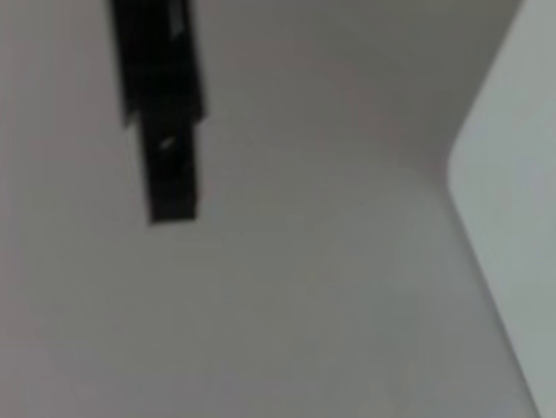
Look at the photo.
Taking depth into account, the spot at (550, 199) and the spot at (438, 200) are 14.7 centimeters apart.
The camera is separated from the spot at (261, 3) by 85.7 centimeters.
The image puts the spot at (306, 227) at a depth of 66.7 centimeters.
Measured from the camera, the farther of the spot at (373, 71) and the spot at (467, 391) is the spot at (373, 71).
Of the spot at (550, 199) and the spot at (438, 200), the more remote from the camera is the spot at (438, 200).
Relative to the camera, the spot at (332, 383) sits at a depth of 56.8 centimeters.
